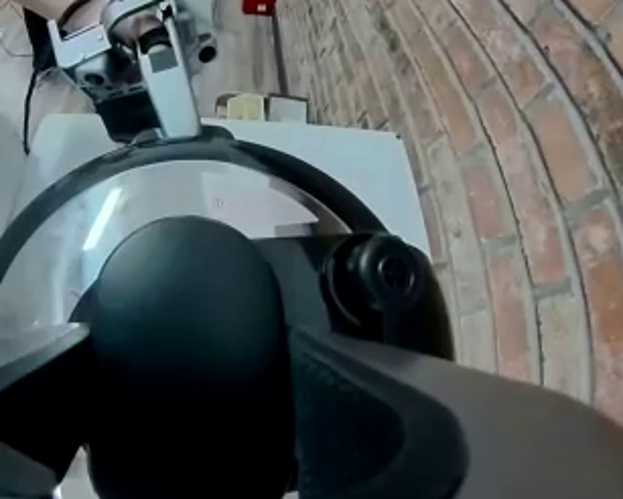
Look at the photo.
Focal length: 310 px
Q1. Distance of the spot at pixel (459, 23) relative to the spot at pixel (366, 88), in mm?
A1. 299 millimeters

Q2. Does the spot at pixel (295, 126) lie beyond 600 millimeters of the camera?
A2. No

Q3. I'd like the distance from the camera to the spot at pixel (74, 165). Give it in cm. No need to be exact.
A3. 34 centimeters

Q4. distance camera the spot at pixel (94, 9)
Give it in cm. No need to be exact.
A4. 17 centimeters

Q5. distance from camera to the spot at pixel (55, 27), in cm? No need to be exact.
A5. 15 centimeters

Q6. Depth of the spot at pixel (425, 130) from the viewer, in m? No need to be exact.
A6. 0.49 meters

